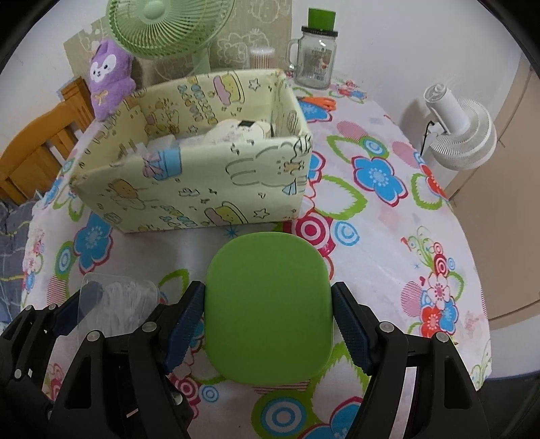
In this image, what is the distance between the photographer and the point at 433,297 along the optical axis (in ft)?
0.531

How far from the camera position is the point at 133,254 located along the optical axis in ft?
0.605

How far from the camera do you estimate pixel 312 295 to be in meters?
0.110

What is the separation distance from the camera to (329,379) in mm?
134

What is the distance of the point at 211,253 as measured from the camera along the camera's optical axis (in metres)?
0.187

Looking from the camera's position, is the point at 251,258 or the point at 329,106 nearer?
the point at 251,258

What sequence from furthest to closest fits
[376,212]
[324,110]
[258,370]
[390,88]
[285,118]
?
[390,88] → [324,110] → [376,212] → [285,118] → [258,370]

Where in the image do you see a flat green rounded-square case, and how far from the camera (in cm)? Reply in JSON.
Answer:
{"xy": [268, 314], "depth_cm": 10.7}

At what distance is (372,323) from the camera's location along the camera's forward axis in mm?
76

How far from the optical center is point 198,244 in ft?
0.627

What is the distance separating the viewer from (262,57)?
32.8 centimetres

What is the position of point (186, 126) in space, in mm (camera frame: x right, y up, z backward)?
(-107, 138, -233)

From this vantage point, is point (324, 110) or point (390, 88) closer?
point (324, 110)

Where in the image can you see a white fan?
[459,132]

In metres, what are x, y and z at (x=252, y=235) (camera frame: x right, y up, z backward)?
(-0.010, -0.002, -0.128)

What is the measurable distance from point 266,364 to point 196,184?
122 mm

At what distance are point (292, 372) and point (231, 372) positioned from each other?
3.4 centimetres

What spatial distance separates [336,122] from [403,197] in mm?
162

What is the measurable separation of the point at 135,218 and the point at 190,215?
0.056 m
